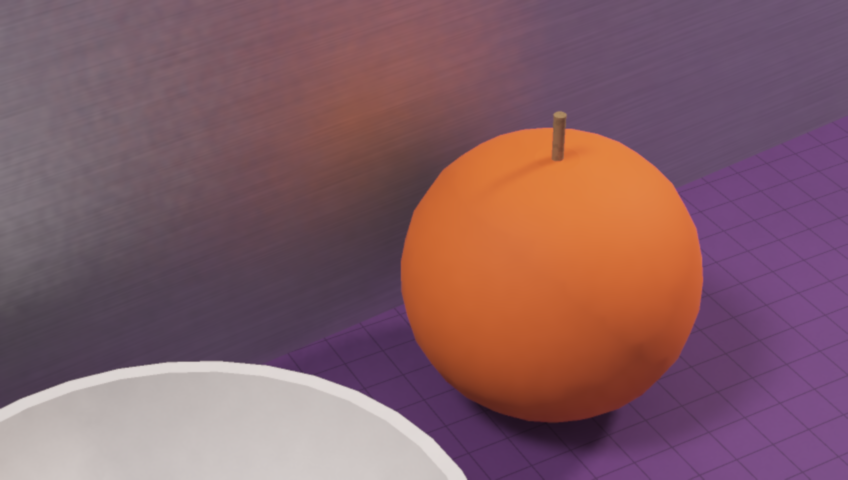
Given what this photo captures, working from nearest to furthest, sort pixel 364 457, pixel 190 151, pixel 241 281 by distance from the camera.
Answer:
1. pixel 364 457
2. pixel 190 151
3. pixel 241 281

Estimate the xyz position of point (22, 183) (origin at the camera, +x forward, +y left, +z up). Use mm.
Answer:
(307, 75, 10)

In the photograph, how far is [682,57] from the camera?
15.75 inches

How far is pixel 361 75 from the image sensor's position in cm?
34.3

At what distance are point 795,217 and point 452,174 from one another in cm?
11.7

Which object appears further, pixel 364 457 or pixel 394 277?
pixel 394 277

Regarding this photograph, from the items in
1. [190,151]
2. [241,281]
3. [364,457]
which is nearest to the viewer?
[364,457]

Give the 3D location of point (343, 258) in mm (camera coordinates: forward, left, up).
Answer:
(366, 18, -4)

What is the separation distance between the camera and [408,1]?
340 millimetres

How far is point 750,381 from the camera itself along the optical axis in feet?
1.191

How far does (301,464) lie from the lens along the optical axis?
0.312 m

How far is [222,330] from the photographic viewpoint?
0.355m

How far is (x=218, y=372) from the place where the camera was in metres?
0.311

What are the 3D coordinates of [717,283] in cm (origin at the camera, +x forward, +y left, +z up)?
(39.2, -7.0, -1.0)

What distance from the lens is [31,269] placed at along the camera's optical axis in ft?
1.043

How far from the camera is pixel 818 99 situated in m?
0.442

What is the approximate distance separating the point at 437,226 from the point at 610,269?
3.6 centimetres

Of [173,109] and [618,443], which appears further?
[618,443]

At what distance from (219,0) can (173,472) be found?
9.0cm

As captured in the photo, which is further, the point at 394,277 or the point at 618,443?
the point at 394,277

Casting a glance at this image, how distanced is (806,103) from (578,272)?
149 mm

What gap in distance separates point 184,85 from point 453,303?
0.220ft

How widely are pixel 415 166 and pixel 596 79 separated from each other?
0.052 m
